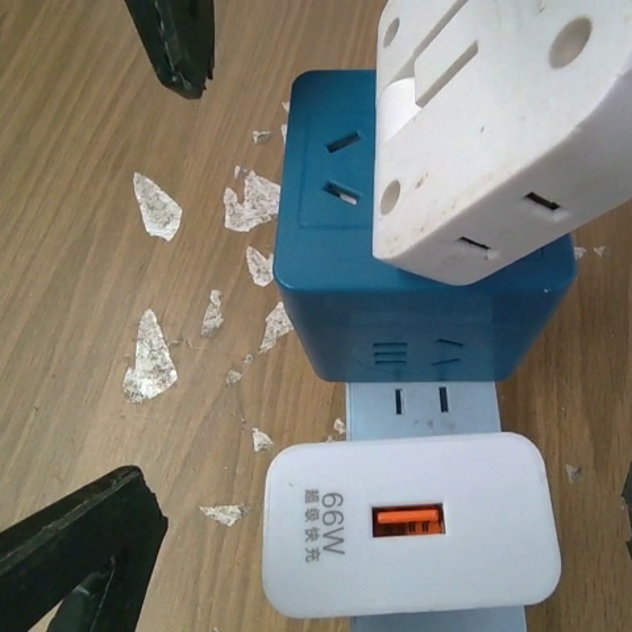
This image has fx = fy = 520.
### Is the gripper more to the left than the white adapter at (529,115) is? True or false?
True

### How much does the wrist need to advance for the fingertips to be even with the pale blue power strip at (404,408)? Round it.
~5 cm

